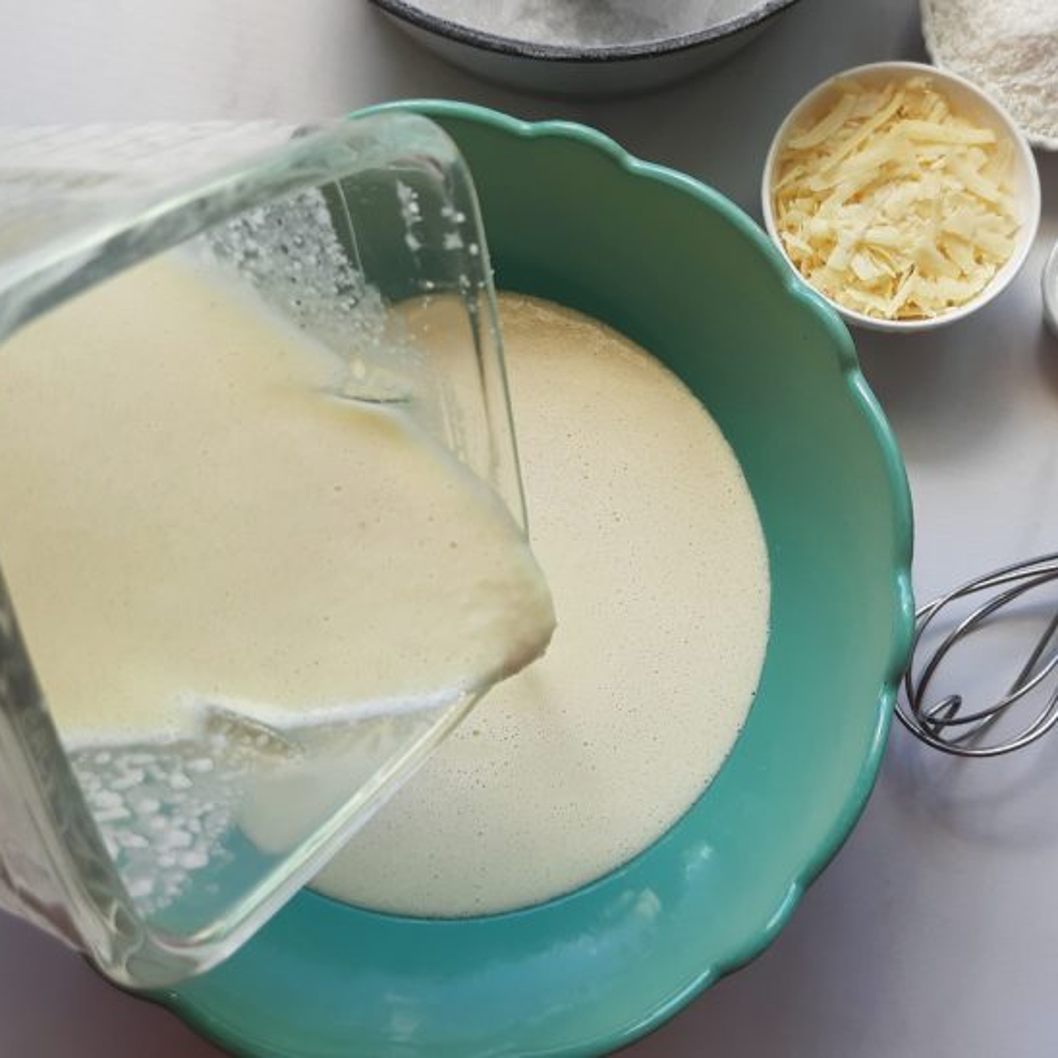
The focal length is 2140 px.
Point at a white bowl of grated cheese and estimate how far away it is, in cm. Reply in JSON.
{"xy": [900, 195], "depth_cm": 72.3}
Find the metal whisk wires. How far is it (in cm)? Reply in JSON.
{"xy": [1043, 659], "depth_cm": 74.2}
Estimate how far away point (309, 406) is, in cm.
60.7
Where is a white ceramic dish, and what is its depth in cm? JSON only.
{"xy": [966, 109], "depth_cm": 73.8}
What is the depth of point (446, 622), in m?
0.607
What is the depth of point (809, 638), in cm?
71.2
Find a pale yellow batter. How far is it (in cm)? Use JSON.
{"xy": [605, 655], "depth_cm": 71.1}
